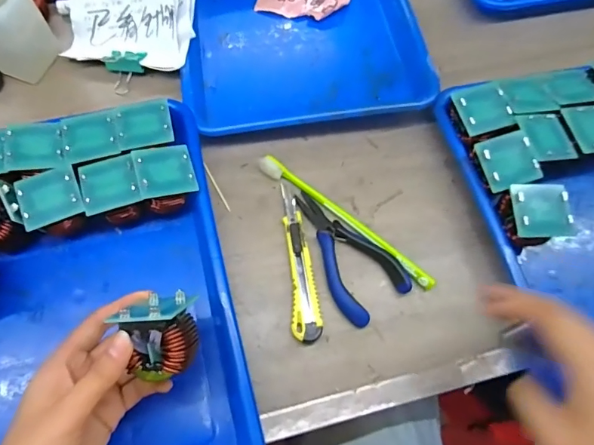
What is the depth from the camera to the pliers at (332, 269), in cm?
37.5
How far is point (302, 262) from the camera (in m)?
0.363
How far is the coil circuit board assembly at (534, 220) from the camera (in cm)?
36.6
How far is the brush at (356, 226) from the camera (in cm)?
38.7
